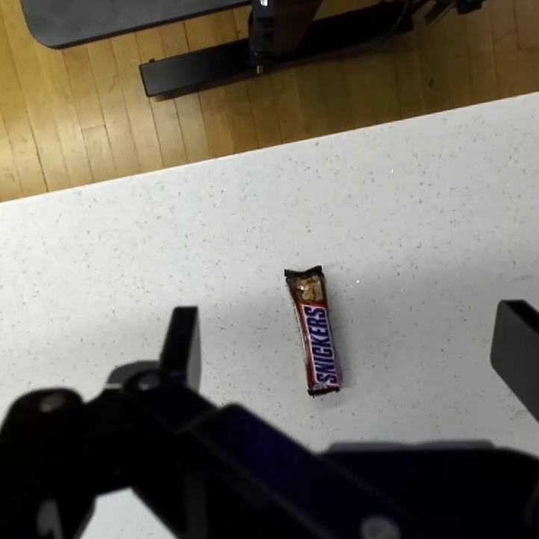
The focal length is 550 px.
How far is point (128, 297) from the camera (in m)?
0.49
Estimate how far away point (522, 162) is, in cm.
47.7
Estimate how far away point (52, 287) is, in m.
0.49
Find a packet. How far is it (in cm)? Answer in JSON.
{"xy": [315, 332], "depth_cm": 48.0}
